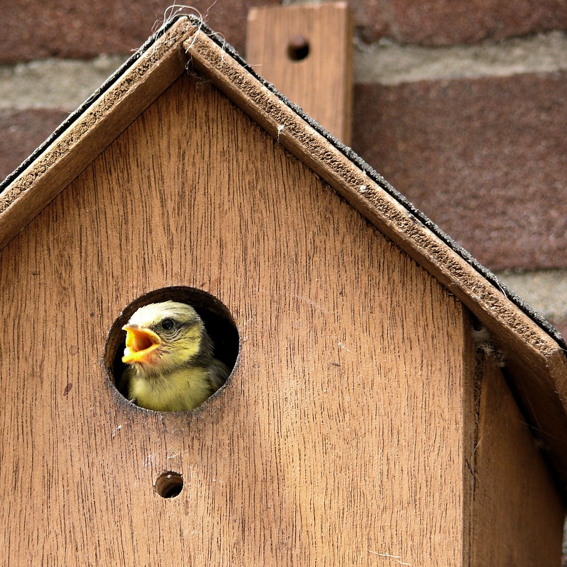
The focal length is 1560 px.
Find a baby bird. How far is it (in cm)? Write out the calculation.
Position in the image: (169, 359)
Opposite edges: (152, 304), (185, 410)
Size in the image = √((185 − 152)² + (410 − 304)²) = 111 px
Physical size ≈ 2.8 cm
Distance = focal length × physical size ÷ size in the image = 1560 × 2.8 ÷ 111 = 39.4 cm
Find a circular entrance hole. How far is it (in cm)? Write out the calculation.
Position in the image: (197, 302)
Opposite edges: (107, 340), (232, 317)
Size in the image = √((232 − 107)² + (340 − 317)²) = 127 px
Physical size ≈ 3.1 cm
Distance = focal length × physical size ÷ size in the image = 1560 × 3.1 ÷ 127 = 38.1 cm
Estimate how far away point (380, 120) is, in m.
0.409
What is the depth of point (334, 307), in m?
0.321
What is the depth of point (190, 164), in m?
0.332
